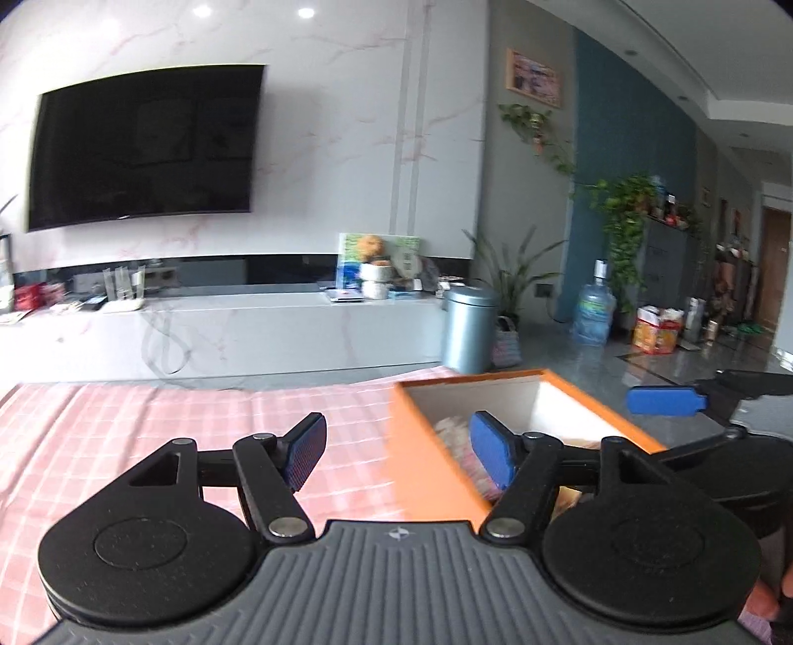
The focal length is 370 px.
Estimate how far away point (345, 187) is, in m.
1.694
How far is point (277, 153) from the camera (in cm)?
152.0
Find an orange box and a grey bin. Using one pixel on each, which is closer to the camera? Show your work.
Orange box: pixel (430, 486), depth: about 29.4 cm
Grey bin: pixel (472, 307), depth: about 160.5 cm
Depths: 29.4 < 160.5
Closer: orange box
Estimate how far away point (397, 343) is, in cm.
176.3
